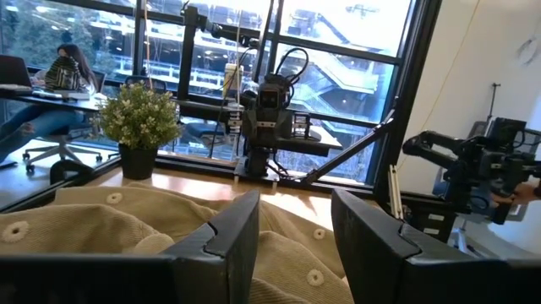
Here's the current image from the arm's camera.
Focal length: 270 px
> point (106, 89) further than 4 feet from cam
yes
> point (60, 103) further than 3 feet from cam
yes
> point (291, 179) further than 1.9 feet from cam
yes
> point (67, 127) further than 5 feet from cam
yes
